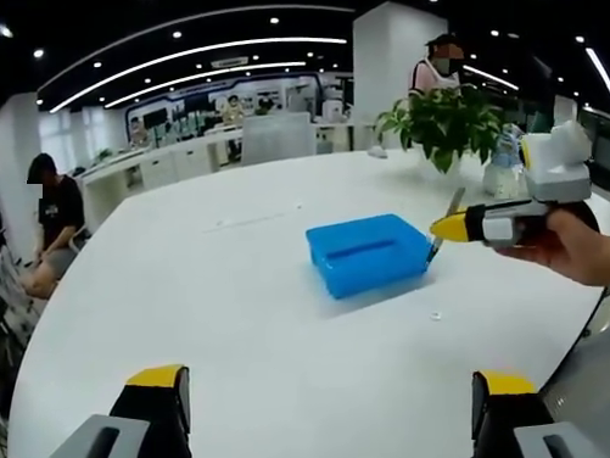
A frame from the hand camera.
<question>Estimate the camera's range to the spot at pixel x=229, y=435. Tell me briefly.</question>
<answer>Close to 18cm.</answer>
<question>I want to know how far the spot at pixel x=255, y=61 is from the camera. Answer in a sentence.</question>
<answer>It's 430cm away.</answer>
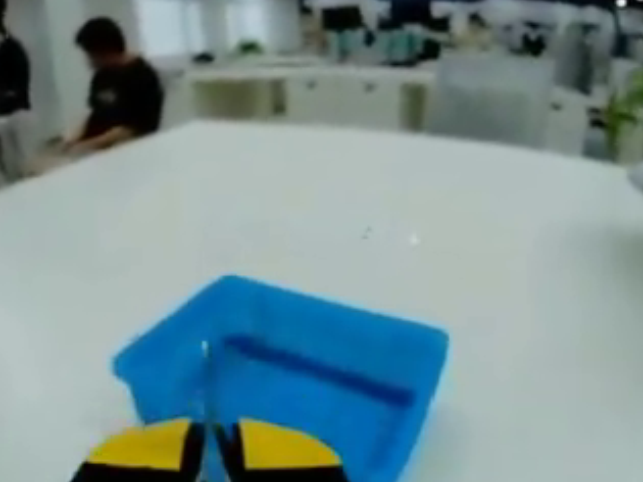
<question>Estimate the camera's range to the spot at pixel x=162, y=282. Tell me briefly.</question>
<answer>Close to 40cm.</answer>
<question>I want to know how far the spot at pixel x=537, y=237 is from the camera. Answer in a sentence.</question>
<answer>It's 50cm away.</answer>
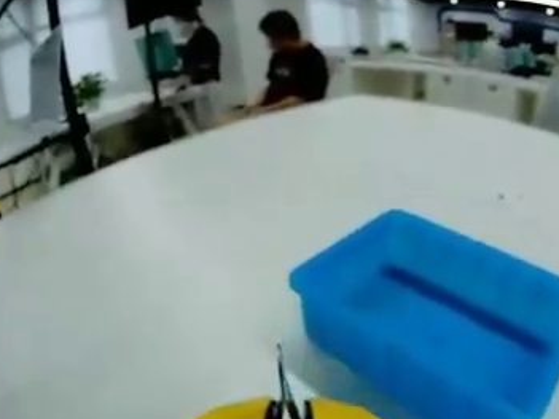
<question>Estimate the camera's range to the spot at pixel x=254, y=236. Tell me briefly.</question>
<answer>Close to 36cm.</answer>
<question>I want to know how far the spot at pixel x=198, y=176 is from the camera. Answer in a sentence.</question>
<answer>It's 55cm away.</answer>
